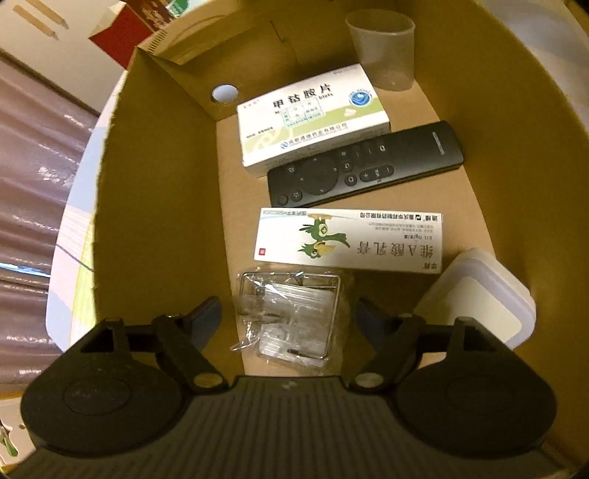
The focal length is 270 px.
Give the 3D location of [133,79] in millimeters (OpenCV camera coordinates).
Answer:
(-110, -110, 149)

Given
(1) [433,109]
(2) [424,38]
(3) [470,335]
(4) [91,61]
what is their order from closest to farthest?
(3) [470,335]
(2) [424,38]
(1) [433,109]
(4) [91,61]

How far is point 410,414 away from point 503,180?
0.146m

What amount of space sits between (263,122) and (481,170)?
17.5 cm

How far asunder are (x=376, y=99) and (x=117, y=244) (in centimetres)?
20.6

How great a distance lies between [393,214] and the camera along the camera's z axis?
0.547ft

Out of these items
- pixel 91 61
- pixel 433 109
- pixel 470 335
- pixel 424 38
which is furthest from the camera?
pixel 91 61

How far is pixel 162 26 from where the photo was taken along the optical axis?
0.819 ft

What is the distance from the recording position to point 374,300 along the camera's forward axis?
181 millimetres

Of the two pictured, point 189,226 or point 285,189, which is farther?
point 285,189

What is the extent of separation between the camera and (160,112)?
17.7 cm

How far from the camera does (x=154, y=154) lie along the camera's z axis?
0.537 ft

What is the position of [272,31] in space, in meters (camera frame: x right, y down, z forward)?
(-0.013, -0.162, 0.176)

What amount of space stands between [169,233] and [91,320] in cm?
23.8

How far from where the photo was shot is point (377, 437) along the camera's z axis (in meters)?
0.041

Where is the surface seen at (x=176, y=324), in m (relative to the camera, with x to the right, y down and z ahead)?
(-0.045, 0.036, 0.099)

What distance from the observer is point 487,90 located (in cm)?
10.6

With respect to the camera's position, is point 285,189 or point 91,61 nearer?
point 285,189

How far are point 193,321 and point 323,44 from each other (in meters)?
0.230

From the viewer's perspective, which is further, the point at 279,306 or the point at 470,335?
the point at 279,306

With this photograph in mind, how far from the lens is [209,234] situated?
0.210 m

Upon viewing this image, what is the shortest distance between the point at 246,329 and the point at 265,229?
3.19 inches

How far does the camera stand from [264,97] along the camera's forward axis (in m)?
0.227
